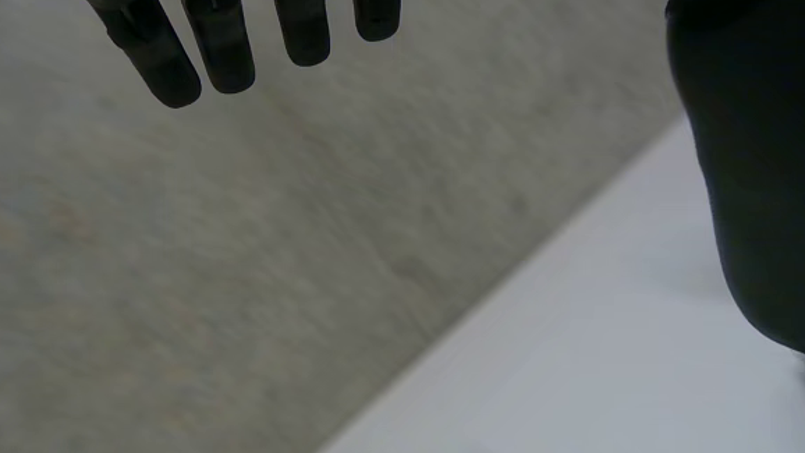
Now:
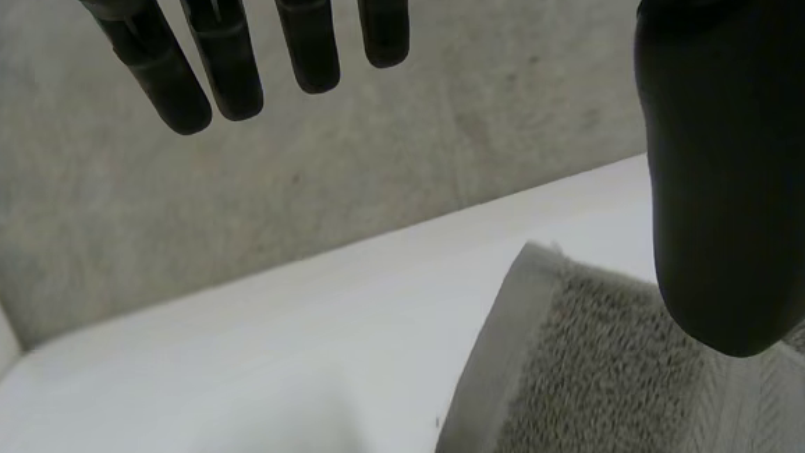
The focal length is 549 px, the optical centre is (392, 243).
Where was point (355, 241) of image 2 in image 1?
[350, 422]
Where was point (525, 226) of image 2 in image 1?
[495, 366]
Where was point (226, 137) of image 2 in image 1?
[190, 389]
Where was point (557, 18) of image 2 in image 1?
[446, 137]
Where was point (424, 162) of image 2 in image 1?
[381, 321]
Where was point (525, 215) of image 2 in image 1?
[492, 345]
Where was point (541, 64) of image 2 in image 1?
[450, 184]
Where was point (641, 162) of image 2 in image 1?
[581, 230]
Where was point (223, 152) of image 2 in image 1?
[193, 403]
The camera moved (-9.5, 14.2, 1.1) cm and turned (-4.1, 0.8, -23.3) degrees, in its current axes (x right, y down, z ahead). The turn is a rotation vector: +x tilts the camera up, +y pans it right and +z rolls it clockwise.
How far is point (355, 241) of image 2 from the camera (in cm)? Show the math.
In image 1: (350, 422)
Lens distortion: small
Corrected for the turn = (350, 422) rotated by (4.1, -0.8, 23.3) degrees = (285, 349)
Disparity in y = 349 − 241 = 108 px
Pixels from centre = 349 − 243 = 106 px
Depth = (focal length × move down − pixels from centre × move ahead) / disparity = (549 × 14.2 − 106 × 1.1) / 108 = (7795.8 − 116.6) / 108 = 7679.2 / 108 = 71.1 cm
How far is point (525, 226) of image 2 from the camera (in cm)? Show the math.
In image 1: (495, 366)
Lens distortion: small
Corrected for the turn = (495, 366) rotated by (4.1, -0.8, 23.3) degrees = (438, 355)
Disparity in y = 355 − 226 = 129 px
Pixels from centre = 355 − 243 = 112 px
Depth = (focal length × move down − pixels from centre × move ahead) / disparity = (549 × 14.2 − 112 × 1.1) / 129 = (7795.8 − 123.2) / 129 = 7672.6 / 129 = 59.5 cm
